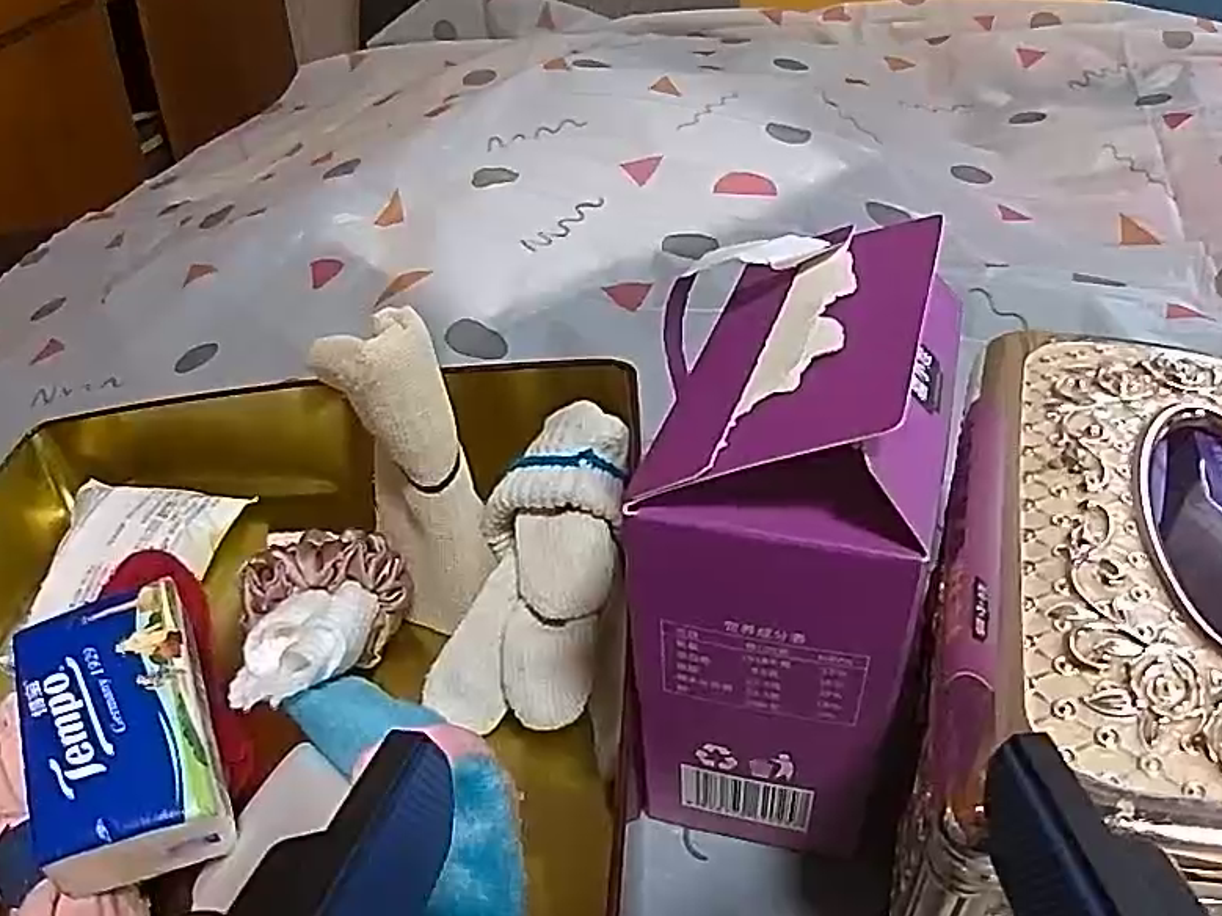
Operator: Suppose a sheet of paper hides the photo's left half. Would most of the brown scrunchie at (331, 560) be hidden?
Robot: Yes
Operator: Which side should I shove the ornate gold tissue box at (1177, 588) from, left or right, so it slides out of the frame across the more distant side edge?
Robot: Right
